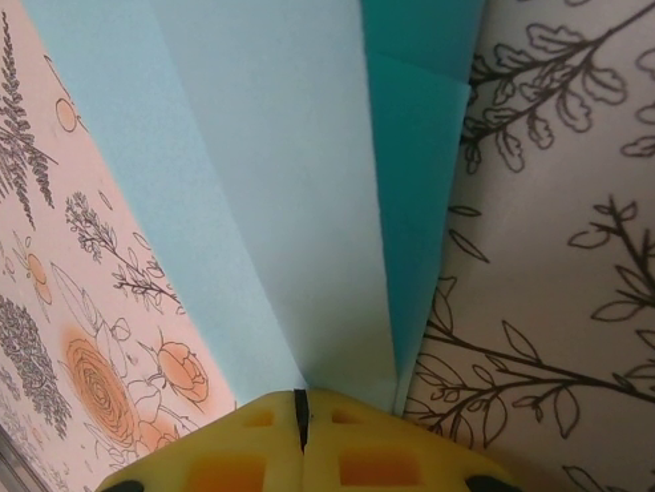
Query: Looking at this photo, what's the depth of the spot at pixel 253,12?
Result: 64 millimeters
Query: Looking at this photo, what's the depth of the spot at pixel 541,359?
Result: 64 millimeters
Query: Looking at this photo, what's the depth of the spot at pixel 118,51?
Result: 87 millimeters
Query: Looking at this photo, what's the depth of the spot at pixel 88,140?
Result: 112 millimeters
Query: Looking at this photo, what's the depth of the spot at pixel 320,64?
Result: 62 millimeters
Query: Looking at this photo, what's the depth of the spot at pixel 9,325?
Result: 202 millimeters
